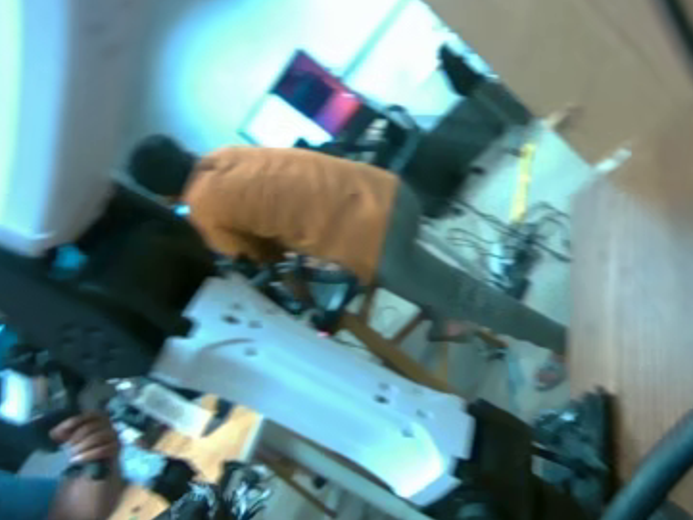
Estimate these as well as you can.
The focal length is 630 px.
1. For this image, determine the depth of point [22, 141].
30.4 centimeters.
2. Which is closer to where the photo was taken from, point [116, 242] or point [559, 200]?
Point [116, 242].
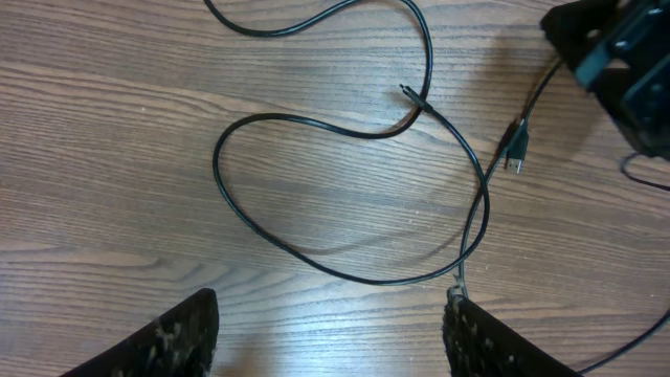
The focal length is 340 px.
3. For this image, determine the depth of point [501, 278].
35.8 centimeters.
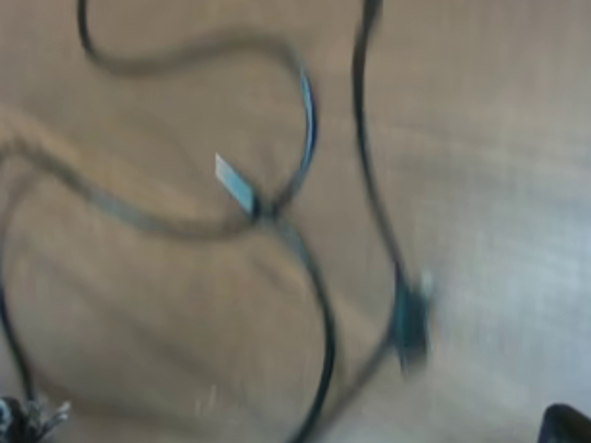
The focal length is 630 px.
4. For this image, determine the depth of point [230, 442].
33.1 centimeters.
